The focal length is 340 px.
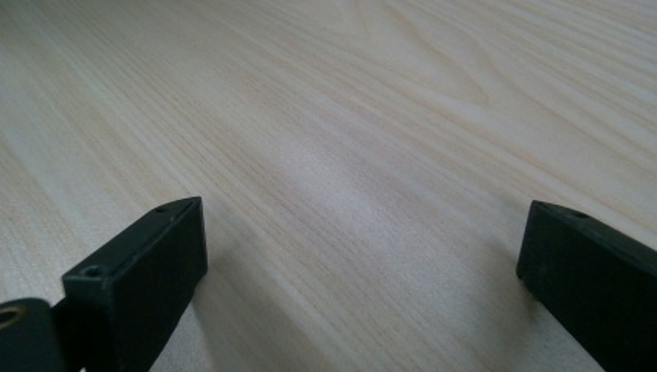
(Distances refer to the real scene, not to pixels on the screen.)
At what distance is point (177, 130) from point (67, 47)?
0.235 feet

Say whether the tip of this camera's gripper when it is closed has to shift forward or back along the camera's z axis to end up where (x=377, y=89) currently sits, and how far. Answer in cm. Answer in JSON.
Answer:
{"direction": "forward", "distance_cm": 1.8}

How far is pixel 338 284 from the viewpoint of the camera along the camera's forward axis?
9.6 centimetres

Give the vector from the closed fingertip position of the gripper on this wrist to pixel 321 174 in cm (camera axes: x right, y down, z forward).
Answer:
(-1.1, -1.0, 0.1)

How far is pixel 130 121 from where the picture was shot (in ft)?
0.405

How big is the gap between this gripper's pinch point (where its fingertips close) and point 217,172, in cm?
4.7

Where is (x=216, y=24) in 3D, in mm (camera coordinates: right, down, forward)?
(-49, -71, 148)

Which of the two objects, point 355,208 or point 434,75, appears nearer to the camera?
point 355,208

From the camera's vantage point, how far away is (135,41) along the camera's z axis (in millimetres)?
144

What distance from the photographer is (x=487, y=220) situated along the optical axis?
0.105 metres

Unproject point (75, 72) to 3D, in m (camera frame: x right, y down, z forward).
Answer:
(-0.103, -0.046, 0.135)

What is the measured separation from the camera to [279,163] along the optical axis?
0.115 m

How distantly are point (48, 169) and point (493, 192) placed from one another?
15.0 centimetres

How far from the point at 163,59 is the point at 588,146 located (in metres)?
0.166

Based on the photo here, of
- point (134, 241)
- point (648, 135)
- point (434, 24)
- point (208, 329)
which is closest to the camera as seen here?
point (134, 241)

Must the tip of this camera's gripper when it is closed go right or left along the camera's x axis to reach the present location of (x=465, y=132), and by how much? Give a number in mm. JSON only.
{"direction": "right", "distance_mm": 41}

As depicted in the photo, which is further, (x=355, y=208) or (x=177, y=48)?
(x=177, y=48)

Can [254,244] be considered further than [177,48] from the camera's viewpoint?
No

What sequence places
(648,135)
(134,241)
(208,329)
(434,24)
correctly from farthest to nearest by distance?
(434,24) → (648,135) → (208,329) → (134,241)

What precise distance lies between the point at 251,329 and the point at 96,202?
0.066 meters

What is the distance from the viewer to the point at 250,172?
11.3cm

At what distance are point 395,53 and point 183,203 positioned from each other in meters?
0.106

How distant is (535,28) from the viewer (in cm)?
14.7

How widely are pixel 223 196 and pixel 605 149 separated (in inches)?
5.22

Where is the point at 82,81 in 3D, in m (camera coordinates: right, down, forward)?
(-0.098, -0.042, 0.133)

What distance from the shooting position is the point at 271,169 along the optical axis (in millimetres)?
114

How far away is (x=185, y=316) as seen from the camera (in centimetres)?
9.3
